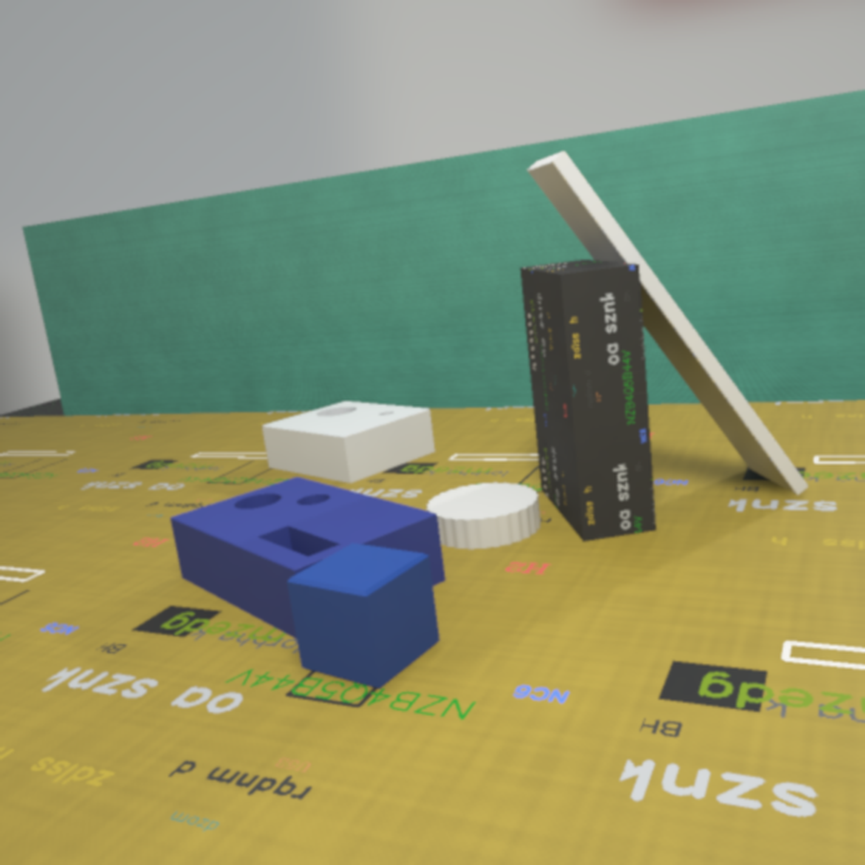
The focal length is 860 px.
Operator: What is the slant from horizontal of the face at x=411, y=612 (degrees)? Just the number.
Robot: 90
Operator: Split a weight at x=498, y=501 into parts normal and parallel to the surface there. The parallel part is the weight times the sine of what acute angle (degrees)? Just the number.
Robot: 0
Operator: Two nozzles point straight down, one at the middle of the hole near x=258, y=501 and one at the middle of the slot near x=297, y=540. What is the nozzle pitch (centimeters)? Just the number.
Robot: 7.0
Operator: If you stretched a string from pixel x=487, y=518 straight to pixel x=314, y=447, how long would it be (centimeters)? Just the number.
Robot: 19.1
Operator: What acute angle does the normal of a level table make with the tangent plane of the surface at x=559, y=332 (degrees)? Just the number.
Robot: 0
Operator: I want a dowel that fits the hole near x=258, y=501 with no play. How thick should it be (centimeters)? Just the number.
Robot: 2.3
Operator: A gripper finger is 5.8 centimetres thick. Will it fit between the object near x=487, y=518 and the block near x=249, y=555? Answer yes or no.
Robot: No
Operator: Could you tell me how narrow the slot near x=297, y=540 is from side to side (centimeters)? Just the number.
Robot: 1.5
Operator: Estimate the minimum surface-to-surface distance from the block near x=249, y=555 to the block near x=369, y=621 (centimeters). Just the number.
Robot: 0.7
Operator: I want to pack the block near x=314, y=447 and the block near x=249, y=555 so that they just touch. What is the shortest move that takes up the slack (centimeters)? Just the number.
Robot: 8.6
